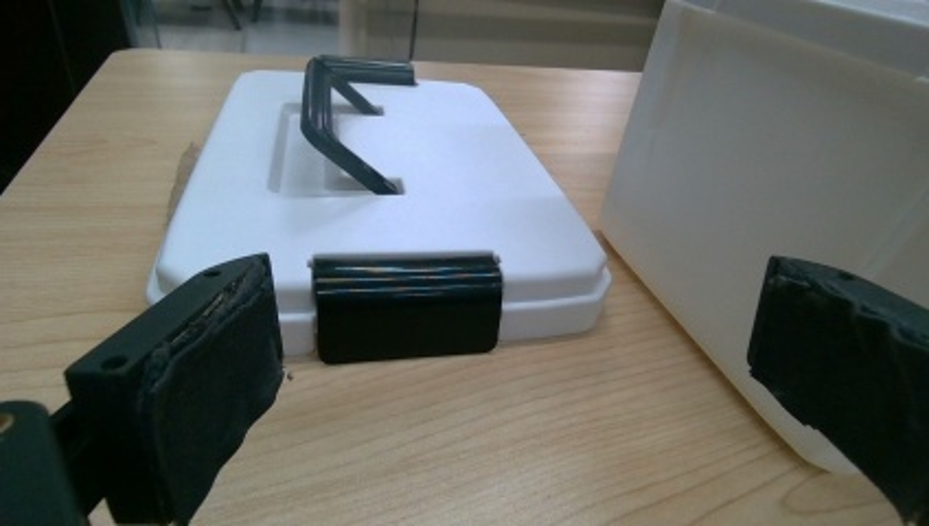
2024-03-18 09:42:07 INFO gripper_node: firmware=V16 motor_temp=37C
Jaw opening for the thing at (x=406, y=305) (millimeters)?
About 38 millimeters

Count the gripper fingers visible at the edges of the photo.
There are two gripper fingers visible.

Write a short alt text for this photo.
A robot gripper's view of a white lid with a dark handle lying on a wooden table beside a white plastic container.

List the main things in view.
In view are a white lid with a dark handle and a black clasp, a whitish plastic container, a wood-grain table and two black gripper fingers.

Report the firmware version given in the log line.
V16

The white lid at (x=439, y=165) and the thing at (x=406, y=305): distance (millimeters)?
About 99 millimeters

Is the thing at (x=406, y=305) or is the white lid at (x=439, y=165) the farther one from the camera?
The white lid

